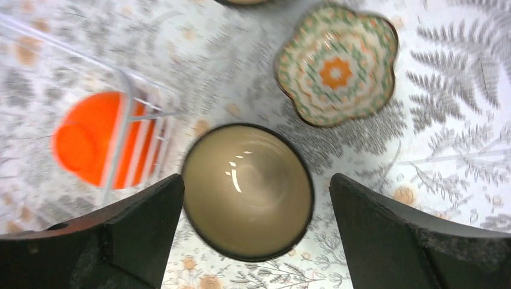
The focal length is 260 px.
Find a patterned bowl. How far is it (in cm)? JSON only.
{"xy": [334, 61], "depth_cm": 24.2}
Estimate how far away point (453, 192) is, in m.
0.235
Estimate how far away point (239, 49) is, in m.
0.274
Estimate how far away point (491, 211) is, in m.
0.229
